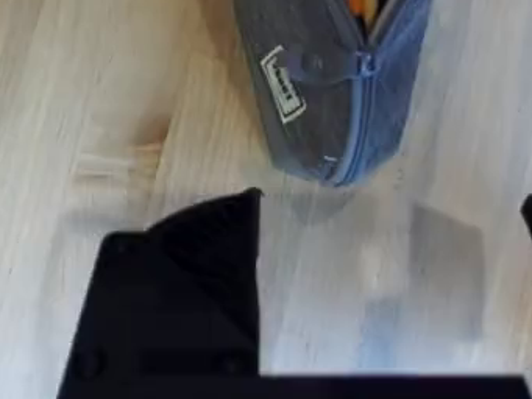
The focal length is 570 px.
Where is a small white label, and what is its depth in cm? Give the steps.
Location: (290, 103)
Edge pixels: (271, 52), (295, 118)
Size in pixels = √((295 - 271)² + (118 - 52)²) = 70 px
Real size ≈ 3.8 cm
Distance = focal length · real size / size in pixels = 570 · 3.8 / 70 = 30.9 cm
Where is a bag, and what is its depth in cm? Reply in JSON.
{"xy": [333, 74], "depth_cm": 26.0}
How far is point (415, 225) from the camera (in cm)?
33.6
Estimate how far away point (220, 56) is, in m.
0.344
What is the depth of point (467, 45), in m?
0.351
